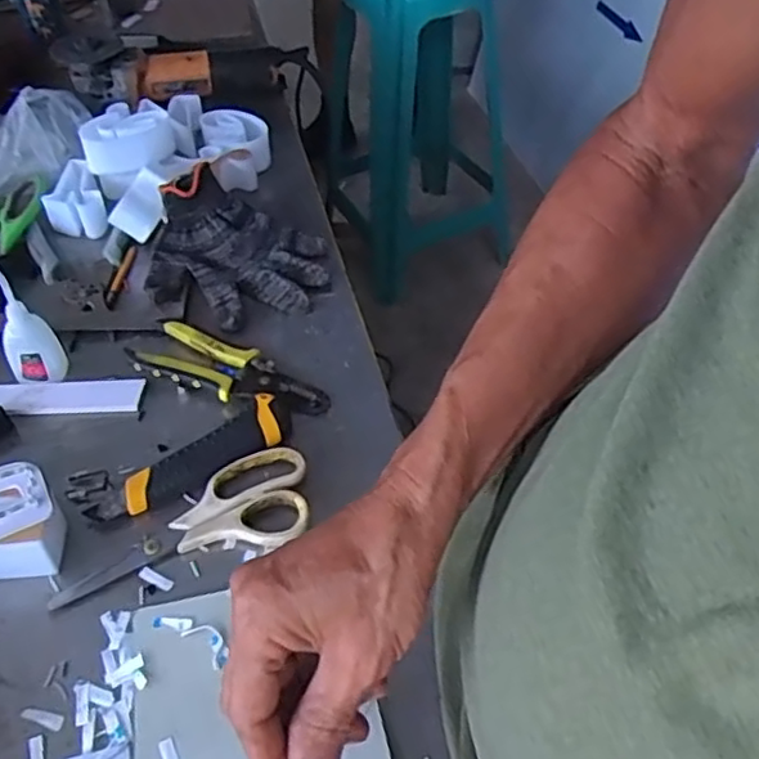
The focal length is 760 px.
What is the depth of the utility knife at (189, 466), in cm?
56.4
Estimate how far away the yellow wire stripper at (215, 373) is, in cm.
62.7
